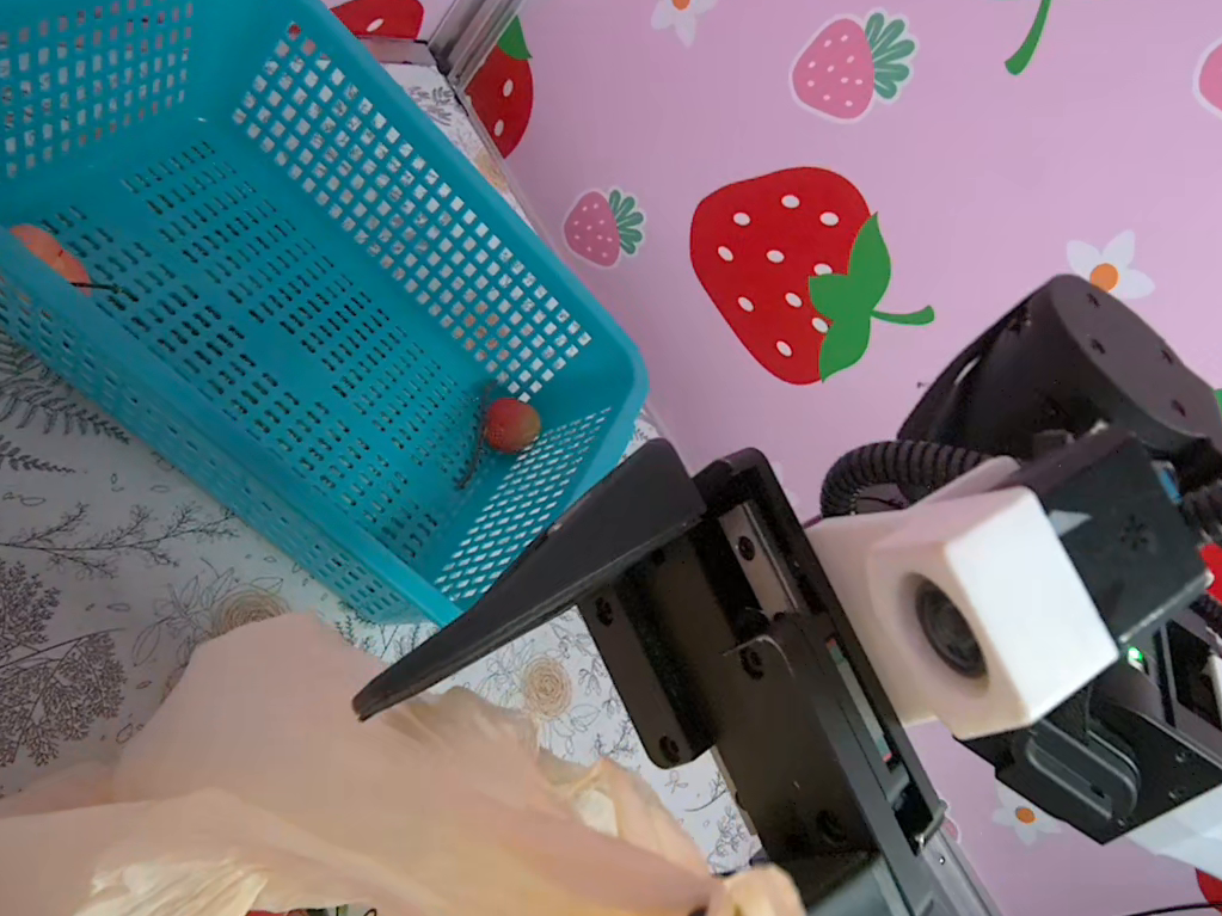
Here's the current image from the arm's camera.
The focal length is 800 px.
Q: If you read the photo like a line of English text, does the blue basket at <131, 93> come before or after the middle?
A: before
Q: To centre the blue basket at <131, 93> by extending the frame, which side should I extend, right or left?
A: left
